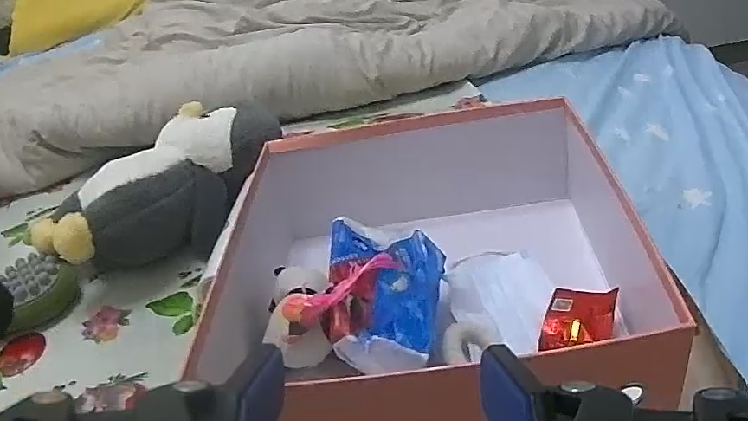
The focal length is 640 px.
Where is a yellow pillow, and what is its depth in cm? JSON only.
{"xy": [66, 3], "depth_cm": 176.7}
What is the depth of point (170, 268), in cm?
68.3
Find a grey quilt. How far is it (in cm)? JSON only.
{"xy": [301, 30], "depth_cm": 100.0}
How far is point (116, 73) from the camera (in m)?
1.050
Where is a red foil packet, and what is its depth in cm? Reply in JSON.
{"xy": [580, 316], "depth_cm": 47.9}
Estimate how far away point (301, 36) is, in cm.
94.4
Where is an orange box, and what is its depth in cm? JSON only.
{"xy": [512, 175], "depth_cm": 65.1}
